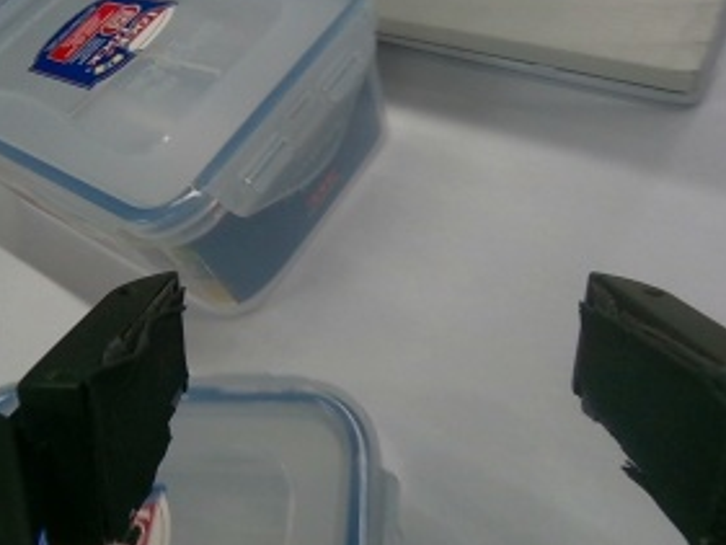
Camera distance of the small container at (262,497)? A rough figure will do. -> 0.13 metres
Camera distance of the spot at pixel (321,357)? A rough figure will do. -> 0.20 metres
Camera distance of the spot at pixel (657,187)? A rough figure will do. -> 0.21 metres
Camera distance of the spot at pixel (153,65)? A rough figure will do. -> 0.20 metres
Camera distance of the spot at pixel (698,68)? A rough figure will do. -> 0.21 metres
